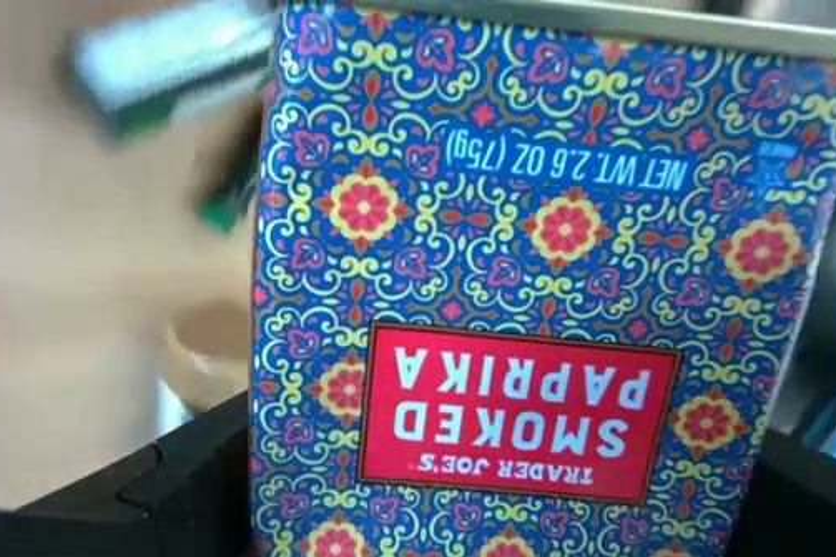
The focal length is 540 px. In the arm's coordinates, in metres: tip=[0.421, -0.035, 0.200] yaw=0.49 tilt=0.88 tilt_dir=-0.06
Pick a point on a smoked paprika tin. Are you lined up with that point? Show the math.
Smoked paprika tin: at (540, 300)
Where the gripper would land if lowered vertically: (97, 127)
Error right in the image ~ -0.013 m, after correcting for the viewing angle (in raw pixels, the point is right of the landing spot)
Error up in the image ~ 0.048 m, after correcting for the viewing angle (in raw pixels, the point is below the landing spot)
Image right, in the arm's axes = (cos(yaw), sin(yaw)) = (cos(0.49), sin(0.49)) = (0.882, 0.471)
Image up, in the arm's axes = (-sin(yaw), cos(yaw)) = (-0.471, 0.882)
Move = error right * image right + error up * image up = -0.013 * (0.882, 0.471) + 0.048 * (-0.471, 0.882) = (-0.034, 0.036) m
New position = tip + move = (0.421, -0.035) + (-0.034, 0.036) = (0.387, 0.001) m
Distance to move = sqrt((-0.034)**2 + 0.036**2) = 0.050 m
Lined up (within 0.02 m)? 0.050 >= 0.02, so no
